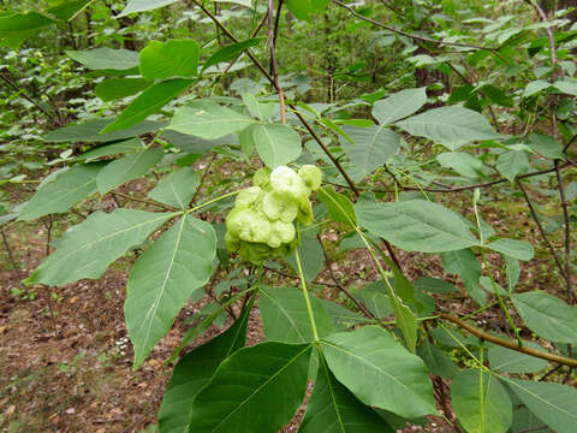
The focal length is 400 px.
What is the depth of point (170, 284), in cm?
22.4
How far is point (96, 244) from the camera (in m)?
0.245
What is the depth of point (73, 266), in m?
0.234
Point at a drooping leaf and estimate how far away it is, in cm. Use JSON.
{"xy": [96, 244], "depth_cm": 24.5}
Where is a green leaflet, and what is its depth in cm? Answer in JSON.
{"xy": [167, 282], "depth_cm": 22.5}
